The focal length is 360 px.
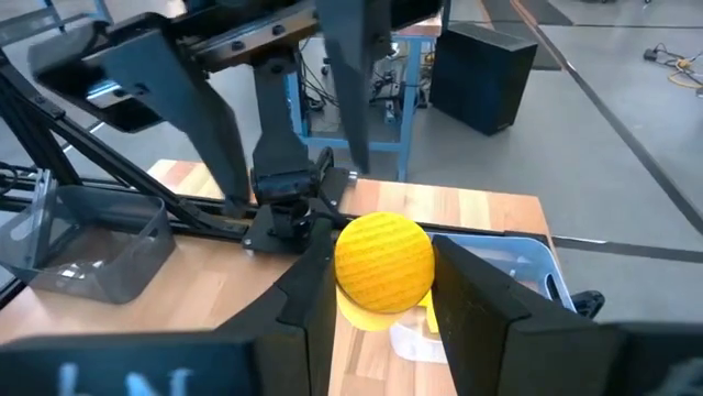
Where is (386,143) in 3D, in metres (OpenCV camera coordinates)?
(0.209, -0.309, 2.055)

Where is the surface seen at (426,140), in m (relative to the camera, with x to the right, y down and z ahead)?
(0.514, -0.381, 2.385)

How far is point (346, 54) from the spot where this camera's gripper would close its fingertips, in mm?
86

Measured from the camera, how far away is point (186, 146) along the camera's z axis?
229.0cm

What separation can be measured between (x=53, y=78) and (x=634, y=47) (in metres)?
4.95

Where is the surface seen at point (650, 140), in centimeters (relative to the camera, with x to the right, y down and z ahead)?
(199.1, -37.7, 233.8)

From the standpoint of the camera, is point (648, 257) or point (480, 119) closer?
point (648, 257)

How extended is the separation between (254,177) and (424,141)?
2.05m

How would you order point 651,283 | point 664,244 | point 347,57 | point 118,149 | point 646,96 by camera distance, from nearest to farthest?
point 347,57, point 651,283, point 664,244, point 118,149, point 646,96

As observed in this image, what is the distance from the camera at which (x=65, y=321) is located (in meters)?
0.46

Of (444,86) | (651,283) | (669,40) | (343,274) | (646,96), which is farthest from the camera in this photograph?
(669,40)

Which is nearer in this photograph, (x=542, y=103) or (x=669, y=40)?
(x=542, y=103)

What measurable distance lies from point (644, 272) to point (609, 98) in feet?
6.17

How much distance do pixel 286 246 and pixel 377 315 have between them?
0.44 meters

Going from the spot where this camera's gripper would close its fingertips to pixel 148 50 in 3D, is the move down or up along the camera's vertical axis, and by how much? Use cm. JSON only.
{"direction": "up", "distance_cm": 8.1}

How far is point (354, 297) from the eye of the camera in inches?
3.91

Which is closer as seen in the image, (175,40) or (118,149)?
(175,40)

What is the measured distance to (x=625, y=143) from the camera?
7.588 ft

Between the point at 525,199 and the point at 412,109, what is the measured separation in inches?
47.73

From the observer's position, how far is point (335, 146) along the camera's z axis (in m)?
2.10

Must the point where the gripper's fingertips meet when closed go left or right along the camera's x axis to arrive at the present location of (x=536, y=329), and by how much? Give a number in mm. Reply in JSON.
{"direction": "right", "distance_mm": 19}

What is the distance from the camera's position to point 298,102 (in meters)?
1.83

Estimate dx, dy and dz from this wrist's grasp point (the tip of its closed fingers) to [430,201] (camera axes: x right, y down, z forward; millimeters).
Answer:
(129, -11, 515)

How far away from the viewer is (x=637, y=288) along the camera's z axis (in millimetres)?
1464

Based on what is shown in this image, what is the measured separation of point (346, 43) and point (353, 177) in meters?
0.51

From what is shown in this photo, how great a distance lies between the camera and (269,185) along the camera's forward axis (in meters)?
0.46

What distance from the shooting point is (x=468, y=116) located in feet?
8.17
